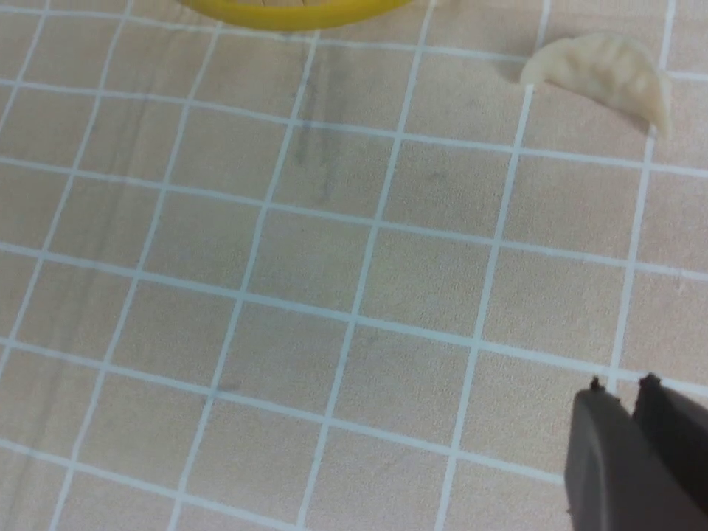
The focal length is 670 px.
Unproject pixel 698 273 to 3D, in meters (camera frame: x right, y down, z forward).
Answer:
(0.123, 0.003, 0.240)

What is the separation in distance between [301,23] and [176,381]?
165 millimetres

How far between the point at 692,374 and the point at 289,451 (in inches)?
5.78

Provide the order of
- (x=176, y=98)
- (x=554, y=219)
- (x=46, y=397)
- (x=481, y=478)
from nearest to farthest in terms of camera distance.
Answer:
(x=481, y=478) → (x=554, y=219) → (x=46, y=397) → (x=176, y=98)

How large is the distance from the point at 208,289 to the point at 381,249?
75 mm

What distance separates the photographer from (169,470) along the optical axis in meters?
0.26

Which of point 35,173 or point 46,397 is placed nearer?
point 46,397

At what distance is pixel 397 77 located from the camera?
0.953ft

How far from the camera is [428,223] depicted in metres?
0.27

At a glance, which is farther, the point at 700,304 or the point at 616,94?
the point at 616,94

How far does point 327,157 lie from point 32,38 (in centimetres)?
17.4

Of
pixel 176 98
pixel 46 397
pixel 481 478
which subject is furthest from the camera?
pixel 176 98

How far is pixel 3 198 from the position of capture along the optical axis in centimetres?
31.6

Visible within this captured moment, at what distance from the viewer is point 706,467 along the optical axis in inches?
3.35

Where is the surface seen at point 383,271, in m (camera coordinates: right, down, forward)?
(0.012, 0.002, 0.266)

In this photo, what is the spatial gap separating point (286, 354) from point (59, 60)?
0.19 meters

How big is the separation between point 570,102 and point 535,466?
0.14 metres

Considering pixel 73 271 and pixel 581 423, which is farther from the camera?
pixel 73 271

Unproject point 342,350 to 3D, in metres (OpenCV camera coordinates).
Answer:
(-0.004, 0.033, 0.260)

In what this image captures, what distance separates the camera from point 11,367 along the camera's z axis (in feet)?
0.95

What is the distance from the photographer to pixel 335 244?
0.27m

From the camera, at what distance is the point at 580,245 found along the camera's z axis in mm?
252

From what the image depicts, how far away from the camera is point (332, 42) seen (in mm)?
303
